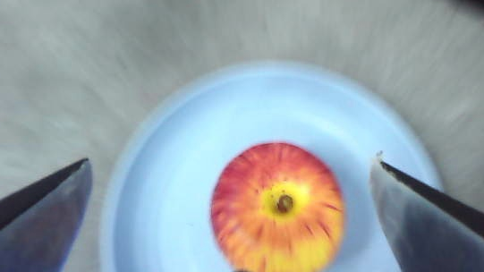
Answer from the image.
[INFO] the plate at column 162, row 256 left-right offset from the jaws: Left 5 centimetres.
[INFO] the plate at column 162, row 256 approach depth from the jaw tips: 9 centimetres.
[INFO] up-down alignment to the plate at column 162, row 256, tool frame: Down 12 centimetres.
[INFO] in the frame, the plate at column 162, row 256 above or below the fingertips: Below.
